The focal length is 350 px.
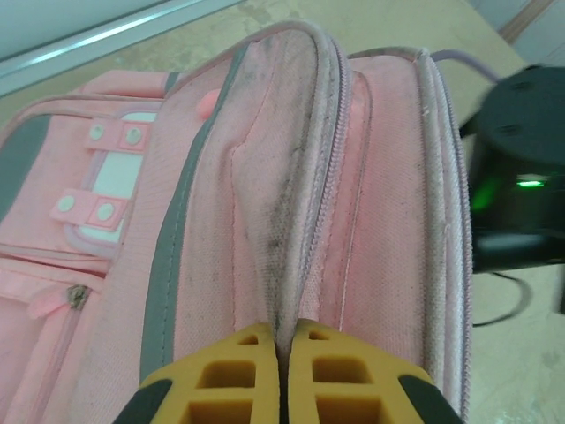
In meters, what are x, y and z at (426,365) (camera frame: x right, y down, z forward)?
(0.036, 0.037, 0.083)

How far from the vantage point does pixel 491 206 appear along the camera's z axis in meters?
0.146

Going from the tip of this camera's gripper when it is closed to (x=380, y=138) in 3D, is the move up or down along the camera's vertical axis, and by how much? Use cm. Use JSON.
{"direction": "up", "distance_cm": 5.9}

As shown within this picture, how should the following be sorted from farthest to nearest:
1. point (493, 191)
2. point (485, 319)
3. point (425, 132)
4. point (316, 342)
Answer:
point (485, 319), point (493, 191), point (425, 132), point (316, 342)

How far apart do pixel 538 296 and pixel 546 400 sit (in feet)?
0.368

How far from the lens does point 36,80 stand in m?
0.373

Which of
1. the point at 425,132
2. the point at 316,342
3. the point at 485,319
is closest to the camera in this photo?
the point at 316,342

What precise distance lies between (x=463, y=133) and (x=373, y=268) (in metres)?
0.090

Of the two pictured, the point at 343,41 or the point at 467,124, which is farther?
the point at 343,41

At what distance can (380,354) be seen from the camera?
7.1 cm

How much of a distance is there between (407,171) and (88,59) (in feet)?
1.378

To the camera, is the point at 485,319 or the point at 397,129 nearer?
the point at 397,129

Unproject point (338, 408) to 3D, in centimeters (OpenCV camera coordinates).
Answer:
(1.0, 3.4, 6.0)

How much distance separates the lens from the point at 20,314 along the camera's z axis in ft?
0.796

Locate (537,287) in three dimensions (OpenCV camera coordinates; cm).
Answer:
(31.2, 9.1, 41.4)

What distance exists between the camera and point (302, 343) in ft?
0.251

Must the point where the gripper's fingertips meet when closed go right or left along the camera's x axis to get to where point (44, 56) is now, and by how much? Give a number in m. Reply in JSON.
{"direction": "left", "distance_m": 0.264}

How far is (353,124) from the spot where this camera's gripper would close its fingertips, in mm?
73

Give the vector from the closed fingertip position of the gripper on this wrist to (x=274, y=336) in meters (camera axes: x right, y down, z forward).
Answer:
(-0.003, -0.006, -0.012)

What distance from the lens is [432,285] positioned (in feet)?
0.290

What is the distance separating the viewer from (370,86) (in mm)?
125

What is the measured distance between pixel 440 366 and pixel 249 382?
0.151ft

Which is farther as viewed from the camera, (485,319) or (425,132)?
(485,319)

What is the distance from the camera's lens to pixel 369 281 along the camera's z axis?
0.099 m

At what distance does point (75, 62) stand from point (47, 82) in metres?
0.038

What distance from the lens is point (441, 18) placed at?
1.755ft
